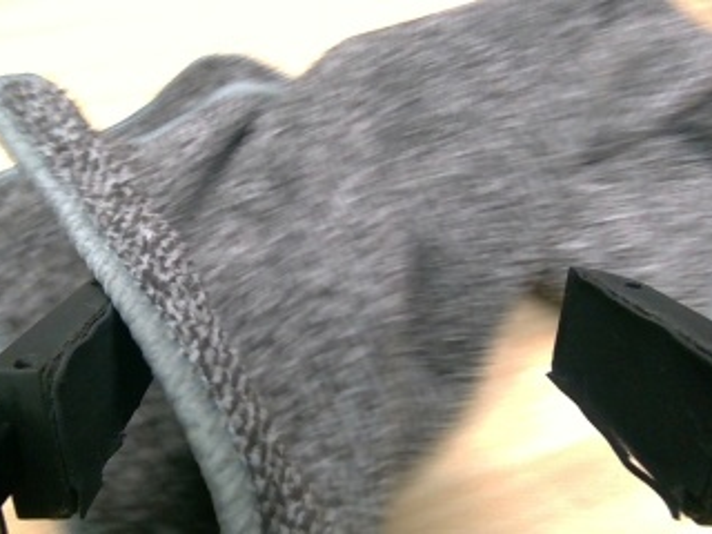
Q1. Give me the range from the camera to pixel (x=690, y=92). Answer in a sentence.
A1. Measured from the camera, pixel (x=690, y=92) is 171 millimetres away.

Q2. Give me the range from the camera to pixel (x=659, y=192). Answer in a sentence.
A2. Measured from the camera, pixel (x=659, y=192) is 152 millimetres away.

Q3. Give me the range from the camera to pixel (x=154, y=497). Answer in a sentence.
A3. Measured from the camera, pixel (x=154, y=497) is 105 millimetres away.

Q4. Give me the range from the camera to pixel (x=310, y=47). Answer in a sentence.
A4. Measured from the camera, pixel (x=310, y=47) is 198 millimetres away.

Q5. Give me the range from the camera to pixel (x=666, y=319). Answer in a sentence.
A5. Measured from the camera, pixel (x=666, y=319) is 77 millimetres away.

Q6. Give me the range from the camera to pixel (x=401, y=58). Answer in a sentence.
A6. Measured from the camera, pixel (x=401, y=58) is 151 millimetres away.

